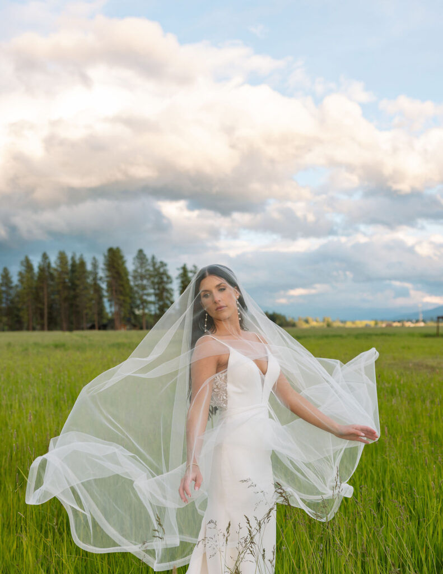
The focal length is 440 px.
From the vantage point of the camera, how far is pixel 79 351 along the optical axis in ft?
70.7

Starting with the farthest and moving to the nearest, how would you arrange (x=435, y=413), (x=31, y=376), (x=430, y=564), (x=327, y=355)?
(x=327, y=355) > (x=31, y=376) > (x=435, y=413) > (x=430, y=564)

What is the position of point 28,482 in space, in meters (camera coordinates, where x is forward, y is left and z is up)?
(3.56, 1.55, -1.57)

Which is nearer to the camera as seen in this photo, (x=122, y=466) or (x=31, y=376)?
(x=122, y=466)

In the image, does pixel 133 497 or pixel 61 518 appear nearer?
pixel 133 497

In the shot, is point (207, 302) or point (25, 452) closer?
point (207, 302)

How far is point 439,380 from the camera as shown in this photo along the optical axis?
37.3 feet

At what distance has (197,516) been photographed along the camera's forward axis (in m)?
3.49

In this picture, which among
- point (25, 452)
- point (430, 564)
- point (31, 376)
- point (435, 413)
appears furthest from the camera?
point (31, 376)

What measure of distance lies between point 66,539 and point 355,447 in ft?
8.85

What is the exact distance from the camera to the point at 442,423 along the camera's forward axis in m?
6.78

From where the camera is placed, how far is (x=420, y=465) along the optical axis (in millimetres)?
5145

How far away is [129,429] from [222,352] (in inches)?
48.2

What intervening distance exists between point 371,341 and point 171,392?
27.9 metres

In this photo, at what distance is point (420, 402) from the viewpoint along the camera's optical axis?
27.3 feet

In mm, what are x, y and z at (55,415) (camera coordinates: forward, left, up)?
(7344, 2751, -2117)

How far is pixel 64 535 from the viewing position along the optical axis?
3.82 m

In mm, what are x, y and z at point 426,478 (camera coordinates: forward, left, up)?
(4668, -2155, -2011)

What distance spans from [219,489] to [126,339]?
98.9 ft

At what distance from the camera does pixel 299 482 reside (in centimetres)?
376

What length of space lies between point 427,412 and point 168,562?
19.1ft

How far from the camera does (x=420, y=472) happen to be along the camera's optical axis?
474 cm

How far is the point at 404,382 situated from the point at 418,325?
67.5 meters
